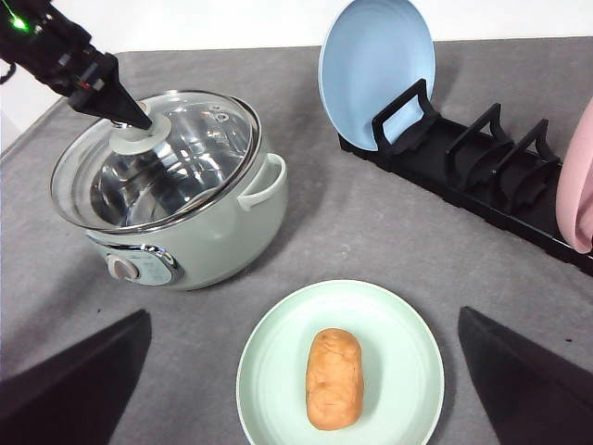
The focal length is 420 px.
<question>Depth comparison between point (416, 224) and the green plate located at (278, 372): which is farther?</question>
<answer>point (416, 224)</answer>
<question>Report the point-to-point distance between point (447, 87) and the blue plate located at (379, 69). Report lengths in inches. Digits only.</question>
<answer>6.2</answer>
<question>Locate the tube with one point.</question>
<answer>tube not found</answer>
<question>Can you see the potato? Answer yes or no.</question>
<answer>yes</answer>
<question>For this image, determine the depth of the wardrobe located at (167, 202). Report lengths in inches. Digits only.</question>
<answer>wardrobe not visible</answer>
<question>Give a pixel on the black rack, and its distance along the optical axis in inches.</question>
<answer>(462, 166), 21.3 inches</answer>
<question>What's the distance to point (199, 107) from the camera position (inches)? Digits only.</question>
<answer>21.7</answer>
